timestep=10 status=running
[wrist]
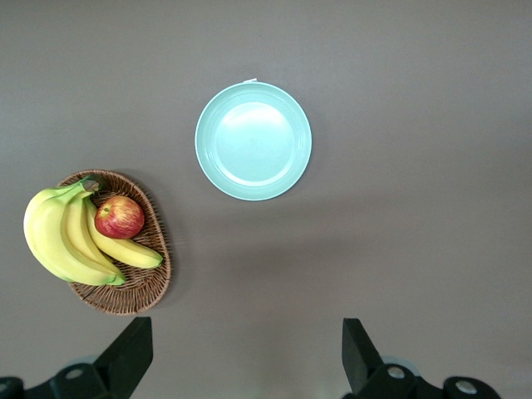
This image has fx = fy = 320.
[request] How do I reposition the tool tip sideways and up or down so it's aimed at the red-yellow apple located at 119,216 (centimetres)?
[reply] 24 left, then 1 up
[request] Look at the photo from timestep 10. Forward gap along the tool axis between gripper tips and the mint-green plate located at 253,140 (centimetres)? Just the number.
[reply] 41
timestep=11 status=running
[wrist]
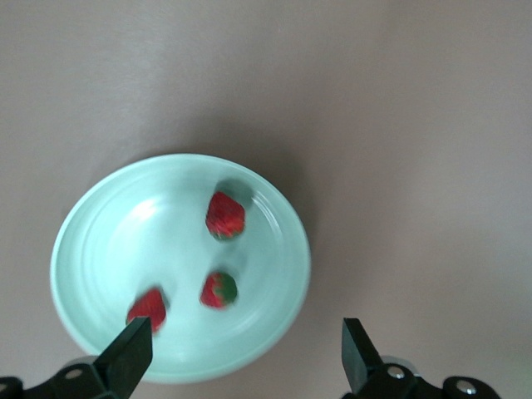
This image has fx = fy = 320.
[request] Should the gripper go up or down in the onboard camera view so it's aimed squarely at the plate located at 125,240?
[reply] up
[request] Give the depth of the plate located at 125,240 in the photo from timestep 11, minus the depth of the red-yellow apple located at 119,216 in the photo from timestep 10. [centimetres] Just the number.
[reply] -28
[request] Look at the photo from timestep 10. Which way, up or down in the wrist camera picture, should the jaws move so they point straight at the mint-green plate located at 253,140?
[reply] up
